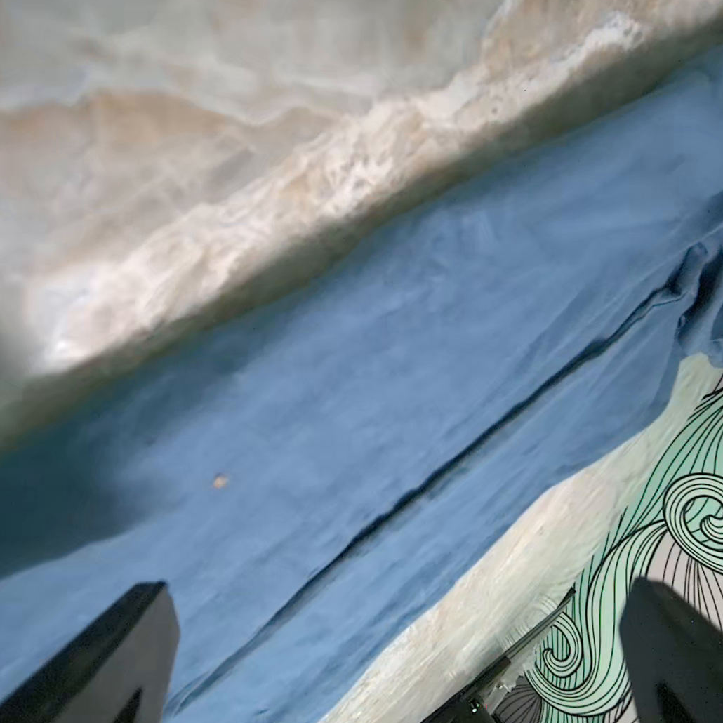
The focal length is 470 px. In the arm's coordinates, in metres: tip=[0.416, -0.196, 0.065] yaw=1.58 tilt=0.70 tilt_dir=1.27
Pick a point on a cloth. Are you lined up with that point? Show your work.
Cloth: pixel (308, 466)
Where the gripper would land, going straight down: (289, 452)
Offset right in the image ≈ 0.004 m
Offset up in the image ≈ -0.009 m
Image right, in the arm's axes = (cos(yaw), sin(yaw)) = (cos(1.58), sin(1.58)) = (-0.009, 1.000)
Image up, in the arm's axes = (-sin(yaw), cos(yaw)) = (-1.000, -0.009)
Move = offset right * image right + offset up * image up = 0.004 * (-0.009, 1.000) + (-0.009) * (-1.000, -0.009) = (0.009, 0.004) m
Goal = tip + move = (0.416, -0.196) + (0.009, 0.004) = (0.425, -0.192) m
Distance to move = sqrt(0.009^2 + 0.004^2) = 0.010 m
Lined up (within 0.02 m)? 0.010 < 0.02, so yes
